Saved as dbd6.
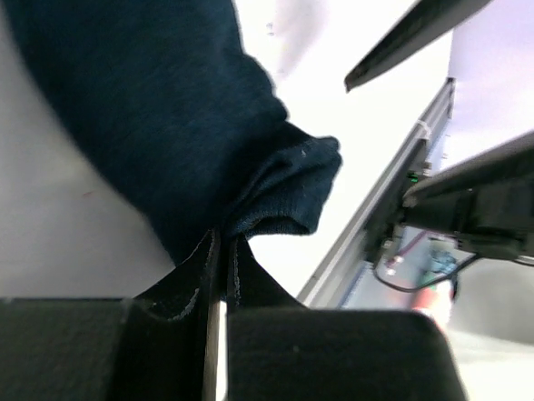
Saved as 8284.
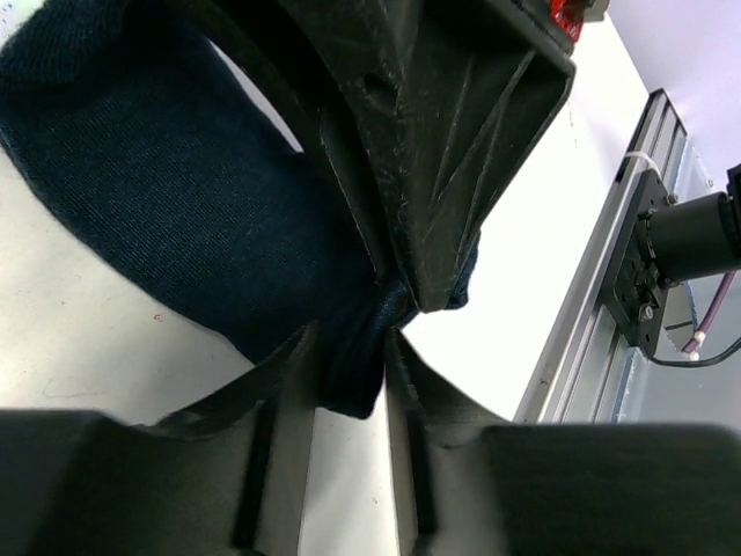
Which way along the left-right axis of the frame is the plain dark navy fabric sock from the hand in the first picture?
Left
